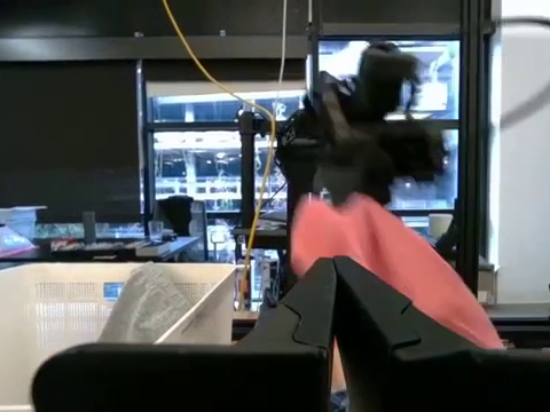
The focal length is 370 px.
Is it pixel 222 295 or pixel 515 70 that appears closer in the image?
pixel 222 295

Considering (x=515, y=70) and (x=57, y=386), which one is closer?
(x=57, y=386)

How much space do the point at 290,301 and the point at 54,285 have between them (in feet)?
1.82

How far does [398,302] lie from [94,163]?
3.34 m

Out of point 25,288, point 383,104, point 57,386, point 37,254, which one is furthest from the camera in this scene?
point 37,254

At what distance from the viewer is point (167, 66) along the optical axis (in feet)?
10.19

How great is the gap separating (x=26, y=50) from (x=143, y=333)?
136.98 inches

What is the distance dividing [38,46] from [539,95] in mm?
3963

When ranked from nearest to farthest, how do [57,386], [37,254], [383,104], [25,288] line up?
[57,386] → [383,104] → [25,288] → [37,254]

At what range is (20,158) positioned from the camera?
10.025ft

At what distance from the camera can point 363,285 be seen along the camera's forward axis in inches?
3.14

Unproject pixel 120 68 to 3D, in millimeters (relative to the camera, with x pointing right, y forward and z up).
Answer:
(-1251, 3066, 1124)

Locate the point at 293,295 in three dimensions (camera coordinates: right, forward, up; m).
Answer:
(0.004, 0.075, -0.018)

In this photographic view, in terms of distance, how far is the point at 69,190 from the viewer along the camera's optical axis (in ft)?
9.97

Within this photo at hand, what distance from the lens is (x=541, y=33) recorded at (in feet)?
8.88

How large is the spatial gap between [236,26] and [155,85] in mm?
821

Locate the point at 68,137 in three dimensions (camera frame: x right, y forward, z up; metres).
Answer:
(-1.668, 3.053, 0.550)

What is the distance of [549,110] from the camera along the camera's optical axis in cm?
270.9

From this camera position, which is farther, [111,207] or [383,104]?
[111,207]

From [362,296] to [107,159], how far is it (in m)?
3.30

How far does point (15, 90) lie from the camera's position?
3.08 meters

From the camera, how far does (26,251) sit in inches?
91.98

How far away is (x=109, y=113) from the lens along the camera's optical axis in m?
3.06
